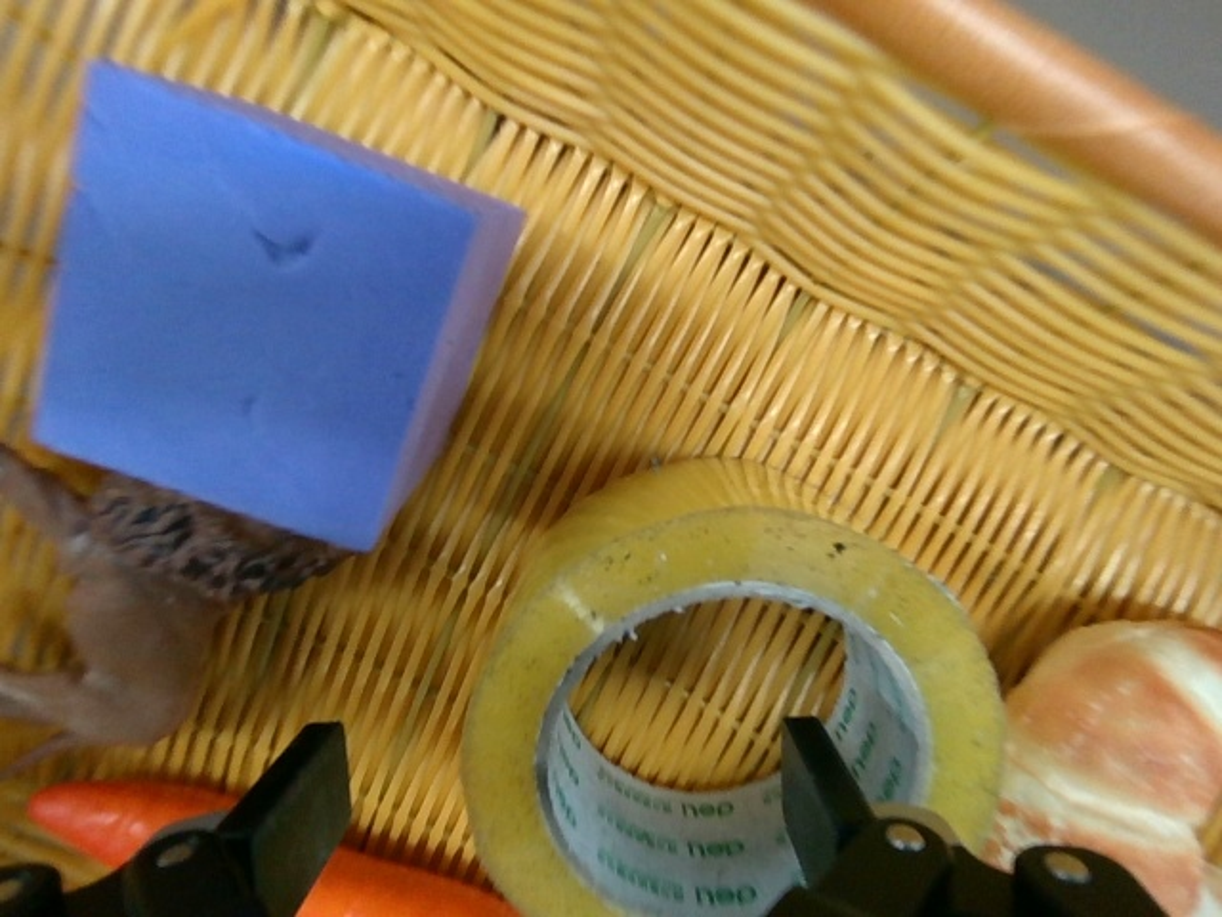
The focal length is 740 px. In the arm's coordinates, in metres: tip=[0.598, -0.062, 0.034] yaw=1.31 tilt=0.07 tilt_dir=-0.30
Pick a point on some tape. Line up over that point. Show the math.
Tape: pixel (579, 839)
Going straight down, the gripper lands at: (566, 730)
Offset right in the image ≈ 0.003 m
Offset up in the image ≈ -0.026 m
Image right, in the arm's axes = (cos(yaw), sin(yaw)) = (cos(1.31), sin(1.31)) = (0.258, 0.966)
Image up, in the arm's axes = (-sin(yaw), cos(yaw)) = (-0.966, 0.258)
Move = offset right * image right + offset up * image up = 0.003 * (0.258, 0.966) + (-0.026) * (-0.966, 0.258) = (0.026, -0.004) m
Goal = tip + move = (0.598, -0.062) + (0.026, -0.004) = (0.624, -0.066) m
Distance to move = sqrt(0.026^2 + (-0.004)^2) = 0.026 m
Already lined up (within 0.02 m)? 0.026 >= 0.02, so no
